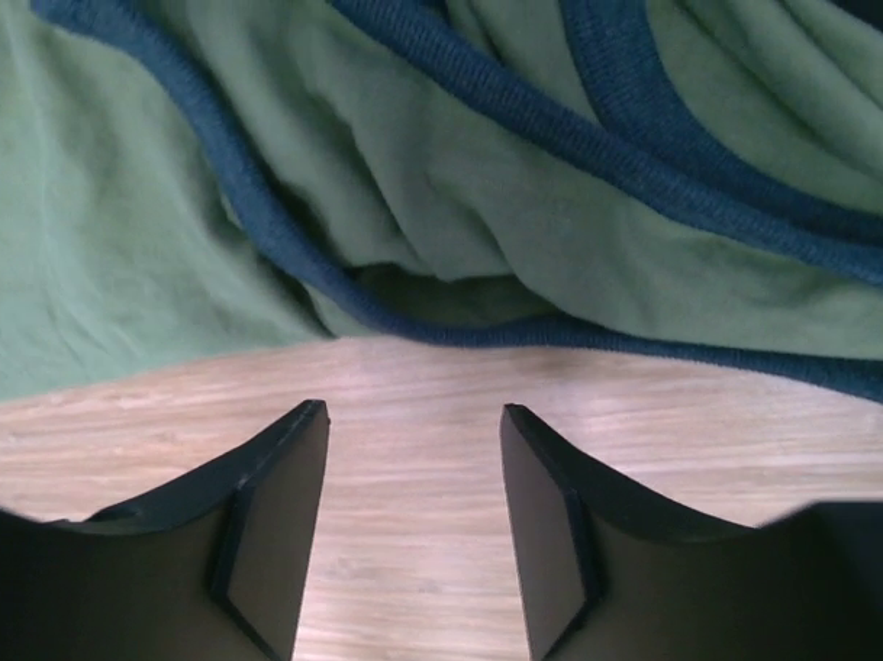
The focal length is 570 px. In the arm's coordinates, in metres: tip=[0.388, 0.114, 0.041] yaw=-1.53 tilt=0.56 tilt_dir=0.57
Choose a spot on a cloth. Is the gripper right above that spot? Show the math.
Cloth: at (453, 173)
Going straight down, the gripper lands at: (438, 374)
Error right in the image ≈ 0.010 m
Error up in the image ≈ 0.062 m
Image right, in the arm's axes = (cos(yaw), sin(yaw)) = (cos(-1.53), sin(-1.53)) = (0.041, -0.999)
Image up, in the arm's axes = (-sin(yaw), cos(yaw)) = (0.999, 0.041)
Move = error right × image right + error up × image up = 0.010 × (0.041, -0.999) + 0.062 × (0.999, 0.041) = (0.062, -0.007) m
Goal = tip + move = (0.388, 0.114) + (0.062, -0.007) = (0.450, 0.107) m
Length of the move = √(0.062² + (-0.007)²) = 0.062 m
Lined up (within 0.02 m)? 0.062 ≥ 0.02, so no
